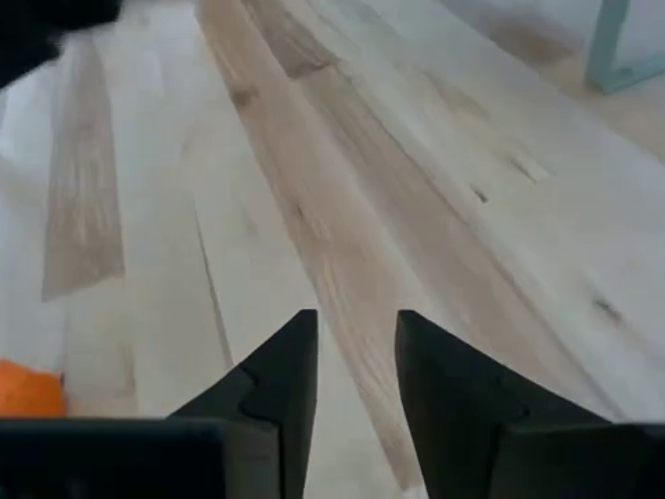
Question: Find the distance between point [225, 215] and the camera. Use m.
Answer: Looks like 0.245 m.

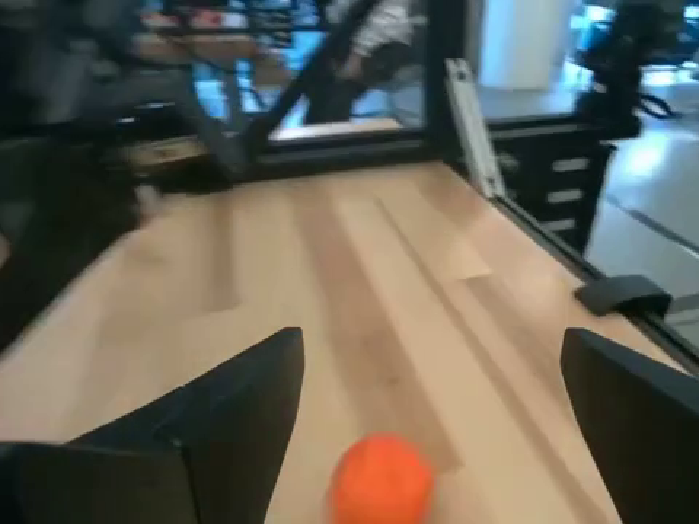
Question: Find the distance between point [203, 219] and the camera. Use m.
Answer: Looks like 0.437 m.

